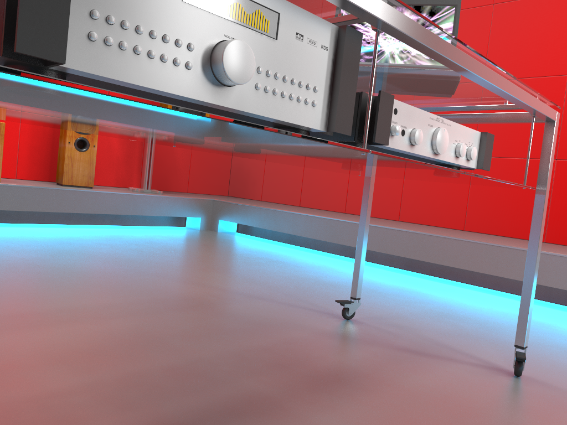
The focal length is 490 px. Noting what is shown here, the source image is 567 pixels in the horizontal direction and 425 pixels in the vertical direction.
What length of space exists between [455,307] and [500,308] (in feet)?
0.80

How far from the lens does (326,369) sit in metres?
1.15

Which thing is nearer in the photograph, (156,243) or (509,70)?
(156,243)

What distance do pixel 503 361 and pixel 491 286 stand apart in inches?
50.9

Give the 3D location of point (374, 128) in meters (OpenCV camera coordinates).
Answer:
(0.14, -0.12, 0.73)

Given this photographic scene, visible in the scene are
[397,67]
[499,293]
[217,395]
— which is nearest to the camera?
[217,395]

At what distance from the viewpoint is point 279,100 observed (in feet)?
1.96

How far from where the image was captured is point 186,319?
1433mm

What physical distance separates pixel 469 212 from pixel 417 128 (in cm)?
264

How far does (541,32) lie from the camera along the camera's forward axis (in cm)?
301

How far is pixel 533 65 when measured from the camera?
303 cm

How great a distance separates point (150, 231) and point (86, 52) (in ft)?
10.3

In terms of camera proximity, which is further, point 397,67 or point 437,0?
point 437,0

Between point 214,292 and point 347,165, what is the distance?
0.95 metres

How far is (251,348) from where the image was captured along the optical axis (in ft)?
4.07

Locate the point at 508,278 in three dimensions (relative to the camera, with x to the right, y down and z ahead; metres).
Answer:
(1.06, 0.31, 2.32)

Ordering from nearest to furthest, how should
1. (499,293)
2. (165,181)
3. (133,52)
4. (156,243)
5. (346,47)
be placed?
(133,52) → (346,47) → (499,293) → (156,243) → (165,181)

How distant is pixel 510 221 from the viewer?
3.09 meters

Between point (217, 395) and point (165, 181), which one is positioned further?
point (165, 181)

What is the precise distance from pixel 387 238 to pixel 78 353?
78.9 inches

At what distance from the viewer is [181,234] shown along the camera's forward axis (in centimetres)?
343

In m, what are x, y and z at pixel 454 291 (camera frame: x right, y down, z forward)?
(0.83, 0.38, 2.38)

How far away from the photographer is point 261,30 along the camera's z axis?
0.56 meters
